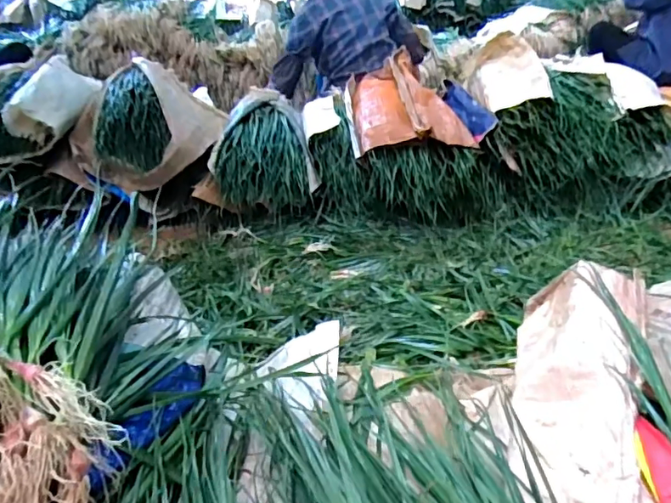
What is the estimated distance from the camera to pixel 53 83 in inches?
69.43

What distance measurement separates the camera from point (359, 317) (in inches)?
44.59

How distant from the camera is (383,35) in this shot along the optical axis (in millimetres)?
2282

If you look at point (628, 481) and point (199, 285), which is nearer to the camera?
point (628, 481)

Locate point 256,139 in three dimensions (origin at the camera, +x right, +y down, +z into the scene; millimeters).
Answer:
(-260, -369, 1707)

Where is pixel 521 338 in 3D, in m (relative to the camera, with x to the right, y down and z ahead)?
(0.311, 0.145, 0.862)

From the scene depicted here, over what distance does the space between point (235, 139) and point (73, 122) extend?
57.7 centimetres

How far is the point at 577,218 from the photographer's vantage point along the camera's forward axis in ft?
5.526

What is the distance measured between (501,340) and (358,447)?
1.881ft

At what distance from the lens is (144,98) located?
68.49 inches

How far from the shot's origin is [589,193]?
168.1 centimetres

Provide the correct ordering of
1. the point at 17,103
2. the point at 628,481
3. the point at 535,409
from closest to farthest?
the point at 628,481 < the point at 535,409 < the point at 17,103

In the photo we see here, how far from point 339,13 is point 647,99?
1.255 meters

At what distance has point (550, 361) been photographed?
74.8 centimetres

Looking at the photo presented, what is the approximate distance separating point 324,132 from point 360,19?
34.29 inches

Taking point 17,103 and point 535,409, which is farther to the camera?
point 17,103

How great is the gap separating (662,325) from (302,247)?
0.883 meters

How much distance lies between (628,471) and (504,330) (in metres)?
0.547

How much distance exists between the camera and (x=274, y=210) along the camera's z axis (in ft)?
5.494

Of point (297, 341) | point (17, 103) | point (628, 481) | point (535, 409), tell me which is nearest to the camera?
point (628, 481)

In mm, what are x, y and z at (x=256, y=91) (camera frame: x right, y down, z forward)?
(-288, -581, 1877)

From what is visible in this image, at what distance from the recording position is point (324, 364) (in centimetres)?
72.4

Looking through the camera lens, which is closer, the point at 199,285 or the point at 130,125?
the point at 199,285
